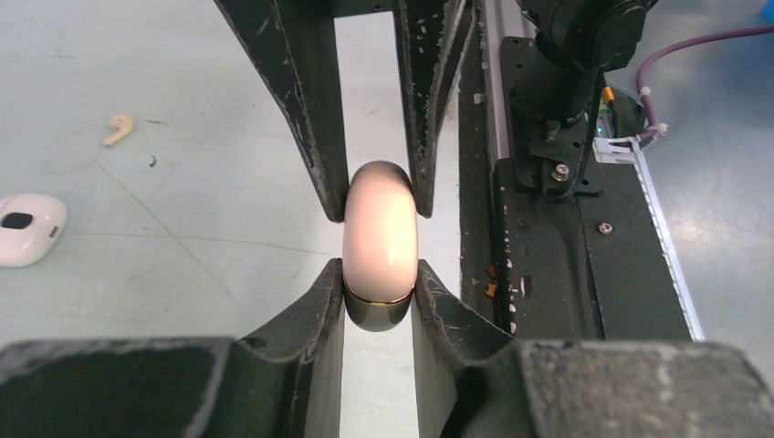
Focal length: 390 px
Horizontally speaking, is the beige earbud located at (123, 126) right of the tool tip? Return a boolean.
false
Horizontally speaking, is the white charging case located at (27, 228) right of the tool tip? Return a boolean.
false
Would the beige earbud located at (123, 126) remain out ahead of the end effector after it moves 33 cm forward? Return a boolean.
false
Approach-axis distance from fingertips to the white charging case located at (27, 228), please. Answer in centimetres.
approximately 7.8 cm
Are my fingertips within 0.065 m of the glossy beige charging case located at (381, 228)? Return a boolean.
true
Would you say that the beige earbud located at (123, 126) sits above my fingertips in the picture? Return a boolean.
true
